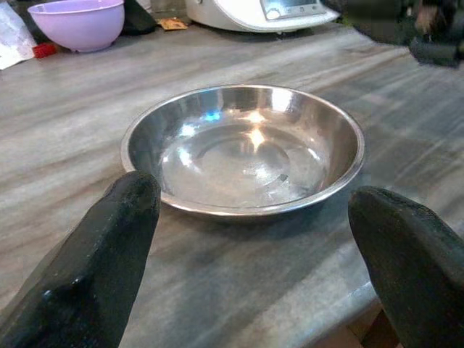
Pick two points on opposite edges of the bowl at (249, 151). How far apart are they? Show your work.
Real size ≈ 14.7 cm
Opposite edges: (121, 151), (364, 151)
Apparent size = 364 - 121 = 243 px
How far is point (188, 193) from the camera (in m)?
0.189
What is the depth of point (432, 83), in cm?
31.0
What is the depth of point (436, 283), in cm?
6.1
